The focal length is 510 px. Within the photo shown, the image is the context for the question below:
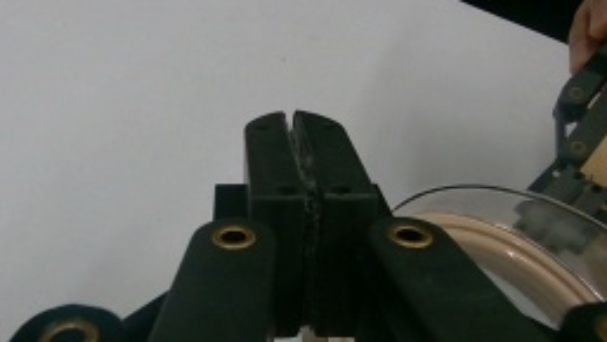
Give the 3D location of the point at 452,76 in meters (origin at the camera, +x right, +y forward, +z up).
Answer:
(0.107, 0.385, 0.069)

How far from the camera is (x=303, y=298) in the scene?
89 mm

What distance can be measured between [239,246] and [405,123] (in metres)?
0.27

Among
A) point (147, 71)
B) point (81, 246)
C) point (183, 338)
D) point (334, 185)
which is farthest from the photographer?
point (147, 71)

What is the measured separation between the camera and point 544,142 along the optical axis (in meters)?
0.36

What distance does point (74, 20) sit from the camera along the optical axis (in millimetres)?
301

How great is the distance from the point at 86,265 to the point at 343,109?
0.597 feet

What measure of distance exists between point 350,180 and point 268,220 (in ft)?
0.05

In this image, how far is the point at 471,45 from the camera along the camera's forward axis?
16.73 inches

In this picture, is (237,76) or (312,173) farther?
(237,76)

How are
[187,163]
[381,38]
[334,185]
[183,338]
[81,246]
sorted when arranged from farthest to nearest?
1. [381,38]
2. [187,163]
3. [81,246]
4. [334,185]
5. [183,338]

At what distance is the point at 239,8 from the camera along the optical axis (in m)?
0.37

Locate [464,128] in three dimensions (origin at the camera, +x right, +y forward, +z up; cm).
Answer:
(10.3, 34.5, 2.8)

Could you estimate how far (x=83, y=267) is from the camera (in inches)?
7.73

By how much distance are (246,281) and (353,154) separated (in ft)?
0.14

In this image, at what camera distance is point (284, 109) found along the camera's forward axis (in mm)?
303

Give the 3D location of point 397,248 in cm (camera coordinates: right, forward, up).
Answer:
(1.3, 7.5, -1.1)

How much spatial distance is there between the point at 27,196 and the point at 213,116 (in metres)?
0.11

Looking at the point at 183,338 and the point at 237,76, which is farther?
the point at 237,76

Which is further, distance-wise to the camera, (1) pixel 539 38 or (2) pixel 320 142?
(1) pixel 539 38

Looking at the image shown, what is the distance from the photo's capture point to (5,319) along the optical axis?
0.17 meters

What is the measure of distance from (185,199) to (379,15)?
0.841 ft

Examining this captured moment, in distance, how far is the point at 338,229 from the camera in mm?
85
